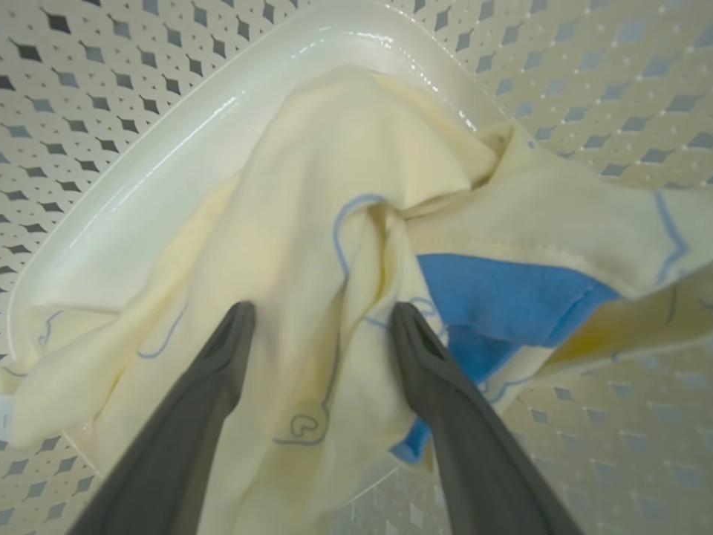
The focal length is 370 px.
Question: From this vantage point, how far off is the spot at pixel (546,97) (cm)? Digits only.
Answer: 19.2

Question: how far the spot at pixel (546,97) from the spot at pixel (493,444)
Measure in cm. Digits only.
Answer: 18.8

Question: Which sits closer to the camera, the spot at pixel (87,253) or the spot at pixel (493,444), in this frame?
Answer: spot at pixel (493,444)

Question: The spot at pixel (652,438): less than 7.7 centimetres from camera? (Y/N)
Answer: N

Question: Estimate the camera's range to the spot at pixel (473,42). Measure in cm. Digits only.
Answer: 18.4

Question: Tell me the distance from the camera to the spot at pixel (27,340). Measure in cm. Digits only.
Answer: 16.0

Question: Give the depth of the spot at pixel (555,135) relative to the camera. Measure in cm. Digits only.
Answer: 19.5

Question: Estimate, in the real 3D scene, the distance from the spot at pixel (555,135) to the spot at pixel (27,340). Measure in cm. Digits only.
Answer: 28.4

